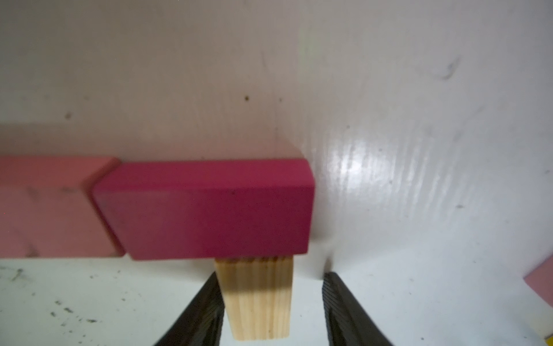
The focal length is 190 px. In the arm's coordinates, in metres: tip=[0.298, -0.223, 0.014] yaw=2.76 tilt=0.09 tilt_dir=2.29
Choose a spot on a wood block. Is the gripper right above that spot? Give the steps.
Wood block: pixel (254, 280)
Spot straight below the gripper: (276, 281)
Gap right in the picture ≈ -0.009 m
Gap up in the picture ≈ 0.021 m
Picture right, in the arm's axes = (cos(yaw), sin(yaw)) = (cos(2.76), sin(2.76)) = (-0.928, 0.372)
Picture up, in the arm's axes = (-sin(yaw), cos(yaw)) = (-0.372, -0.928)
Move = gap right × picture right + gap up × picture up = -0.009 × (-0.928, 0.372) + 0.021 × (-0.372, -0.928) = (0.001, -0.023) m
New position = tip + move = (0.298, -0.223) + (0.001, -0.023) = (0.299, -0.246) m
Distance to move = √(0.001² + (-0.023)²) = 0.023 m
Lined up (within 0.02 m)? 0.023 ≥ 0.02, so no
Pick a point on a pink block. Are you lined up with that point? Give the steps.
Pink block: pixel (52, 224)
Spot straight below the gripper: (276, 281)
Gap right in the picture ≈ -0.064 m
Gap up in the picture ≈ 0.052 m
Picture right, in the arm's axes = (cos(yaw), sin(yaw)) = (cos(2.76), sin(2.76)) = (-0.928, 0.372)
Picture up, in the arm's axes = (-sin(yaw), cos(yaw)) = (-0.372, -0.928)
Move = gap right × picture right + gap up × picture up = -0.064 × (-0.928, 0.372) + 0.052 × (-0.372, -0.928) = (0.040, -0.072) m
New position = tip + move = (0.298, -0.223) + (0.040, -0.072) = (0.338, -0.295) m
Distance to move = √(0.040² + (-0.072)²) = 0.082 m
Lined up (within 0.02 m)? 0.082 ≥ 0.02, so no
